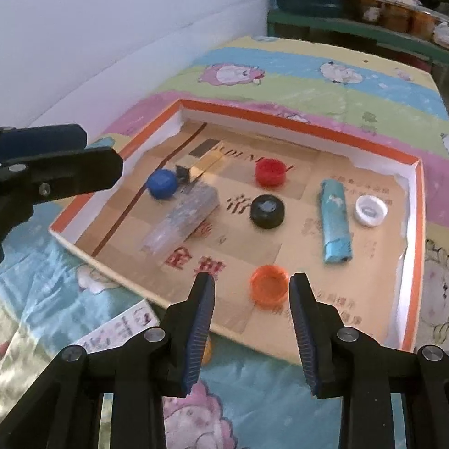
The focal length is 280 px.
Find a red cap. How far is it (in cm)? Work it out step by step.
Location: (272, 172)
Edges: (254, 171), (286, 175)
Apparent size = √((286 − 254)² + (175 − 171)²) = 32 px
Real size ≈ 3.1 cm
Distance from the camera = focal length × real size / apparent size = 280 × 3.1 / 32 = 27.1 cm
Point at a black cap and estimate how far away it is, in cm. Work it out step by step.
Location: (267, 210)
Edges: (249, 212), (285, 212)
Apparent size = 285 − 249 = 36 px
Real size ≈ 3.0 cm
Distance from the camera = focal length × real size / apparent size = 280 × 3.0 / 36 = 23.3 cm
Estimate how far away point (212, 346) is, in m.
0.18
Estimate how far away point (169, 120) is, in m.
0.33
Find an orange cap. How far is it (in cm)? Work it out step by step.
Location: (268, 285)
Edges: (267, 310), (269, 264)
Apparent size = √((269 − 267)² + (310 − 264)²) = 46 px
Real size ≈ 3.4 cm
Distance from the camera = focal length × real size / apparent size = 280 × 3.4 / 46 = 20.7 cm
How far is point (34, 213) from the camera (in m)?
0.26
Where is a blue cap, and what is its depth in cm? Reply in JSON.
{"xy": [162, 183], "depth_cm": 25.7}
